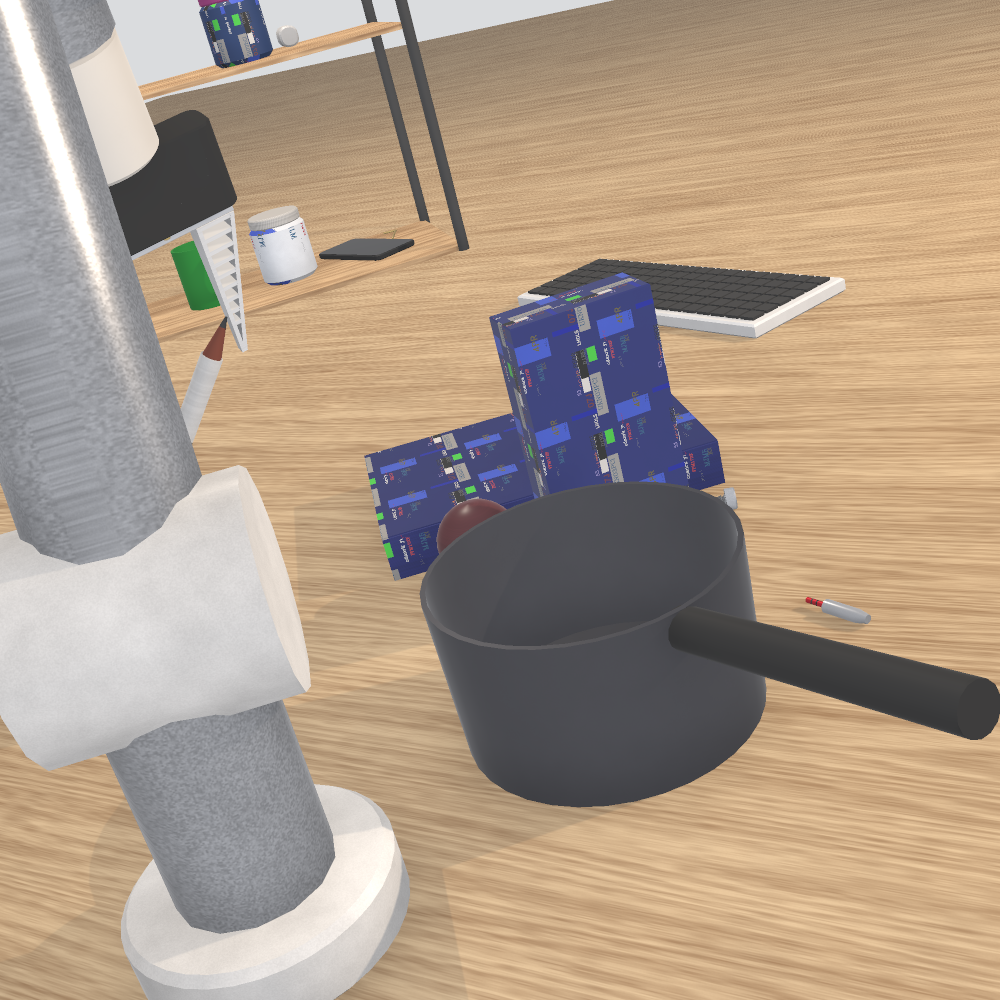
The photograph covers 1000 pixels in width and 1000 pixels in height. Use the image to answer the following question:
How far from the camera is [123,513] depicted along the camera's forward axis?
0.47 meters

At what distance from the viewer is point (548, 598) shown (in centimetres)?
74.1

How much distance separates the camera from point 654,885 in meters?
0.55

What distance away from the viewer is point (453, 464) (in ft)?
3.15

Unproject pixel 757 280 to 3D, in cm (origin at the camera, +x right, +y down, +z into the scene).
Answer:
(25.8, -22.0, 124.8)

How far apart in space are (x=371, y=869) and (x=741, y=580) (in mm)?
223

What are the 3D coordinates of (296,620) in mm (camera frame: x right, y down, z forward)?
(-90, 53, 549)

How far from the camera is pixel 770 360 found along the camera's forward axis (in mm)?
1091

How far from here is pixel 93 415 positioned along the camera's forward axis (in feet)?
1.54

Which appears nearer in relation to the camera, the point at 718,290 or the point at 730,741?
the point at 730,741

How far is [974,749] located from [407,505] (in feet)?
1.48

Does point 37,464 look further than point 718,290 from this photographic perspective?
No

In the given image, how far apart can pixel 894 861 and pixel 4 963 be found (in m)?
0.43

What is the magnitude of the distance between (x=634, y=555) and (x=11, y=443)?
37.2 cm

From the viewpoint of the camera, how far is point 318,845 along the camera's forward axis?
555mm

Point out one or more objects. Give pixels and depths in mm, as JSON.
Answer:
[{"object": "plug", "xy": [841, 610], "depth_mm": 702}, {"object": "keyboard", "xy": [708, 294], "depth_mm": 1245}]

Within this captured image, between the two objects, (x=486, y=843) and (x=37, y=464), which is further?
(x=486, y=843)

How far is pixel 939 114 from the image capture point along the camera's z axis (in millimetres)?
1803
